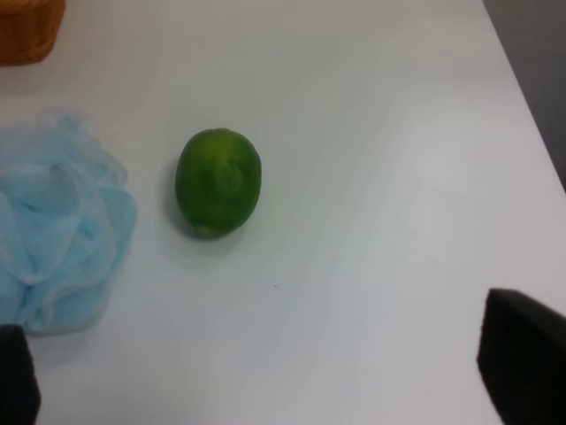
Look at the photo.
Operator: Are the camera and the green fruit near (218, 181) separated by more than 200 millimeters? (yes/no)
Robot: yes
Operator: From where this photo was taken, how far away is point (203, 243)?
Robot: 300 millimeters
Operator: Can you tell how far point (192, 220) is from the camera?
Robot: 289 millimeters
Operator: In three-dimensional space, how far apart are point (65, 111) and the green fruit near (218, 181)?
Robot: 117 millimeters
